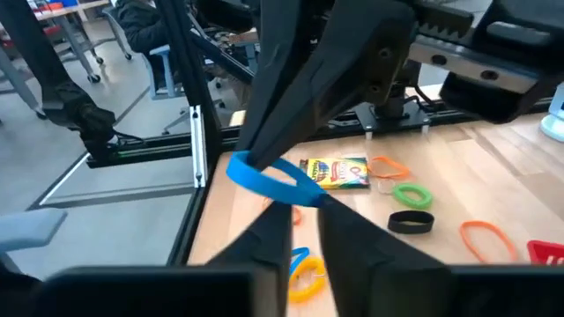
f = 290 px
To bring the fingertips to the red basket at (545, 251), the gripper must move 23 cm to the right, 12 cm down and 12 cm forward.
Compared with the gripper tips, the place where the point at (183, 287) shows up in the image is lower.
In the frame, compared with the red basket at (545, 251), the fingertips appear higher.
